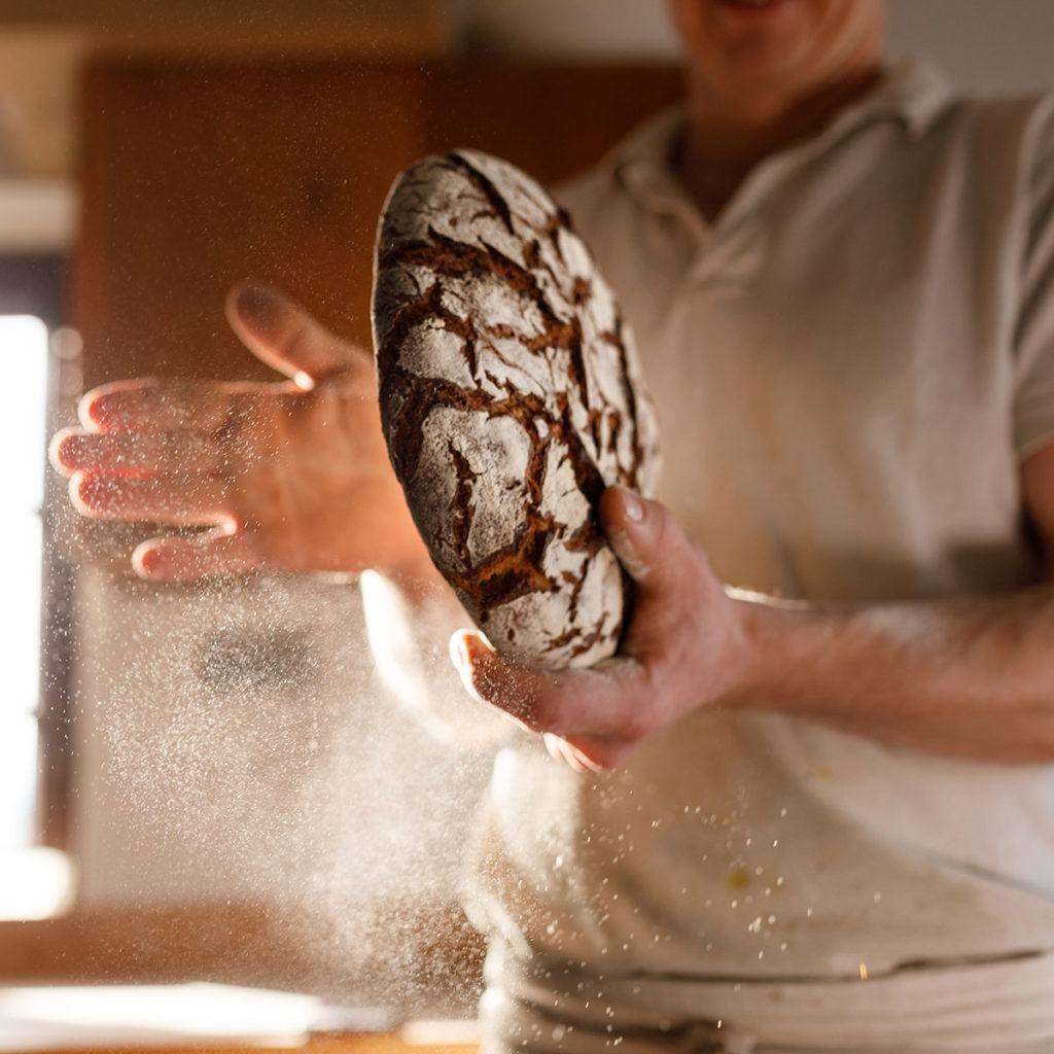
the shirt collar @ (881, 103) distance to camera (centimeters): 95.7
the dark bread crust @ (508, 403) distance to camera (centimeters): 60.9
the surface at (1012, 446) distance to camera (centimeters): 91.4
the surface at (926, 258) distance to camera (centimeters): 90.5
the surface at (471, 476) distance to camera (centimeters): 58.9
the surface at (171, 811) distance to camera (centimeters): 63.4
